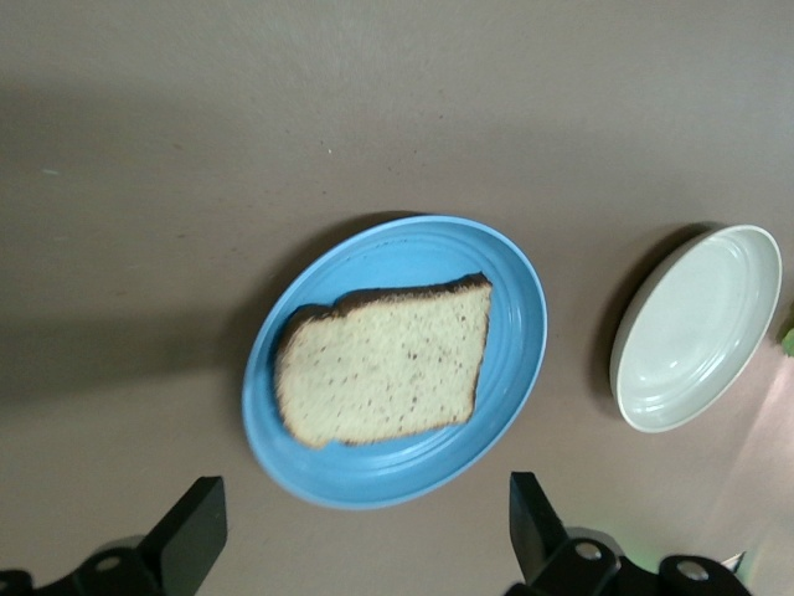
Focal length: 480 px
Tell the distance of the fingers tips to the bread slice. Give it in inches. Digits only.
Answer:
4.8
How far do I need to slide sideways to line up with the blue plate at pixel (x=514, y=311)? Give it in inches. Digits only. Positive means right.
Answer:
3.4
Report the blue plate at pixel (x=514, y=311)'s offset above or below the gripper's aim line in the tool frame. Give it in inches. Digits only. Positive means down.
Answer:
-1.7
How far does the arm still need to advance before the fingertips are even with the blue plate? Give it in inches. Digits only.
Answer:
6.4
